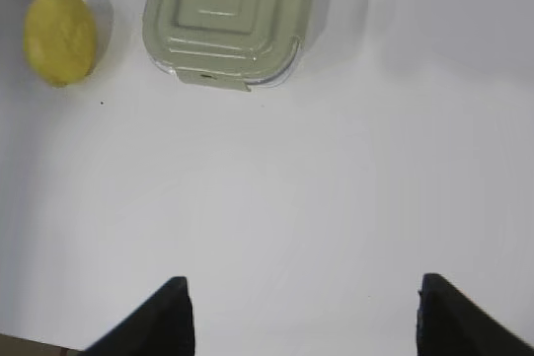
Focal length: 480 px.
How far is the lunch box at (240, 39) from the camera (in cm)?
30.2
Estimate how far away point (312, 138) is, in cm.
34.0
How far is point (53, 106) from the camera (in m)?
0.377
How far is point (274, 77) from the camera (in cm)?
30.2
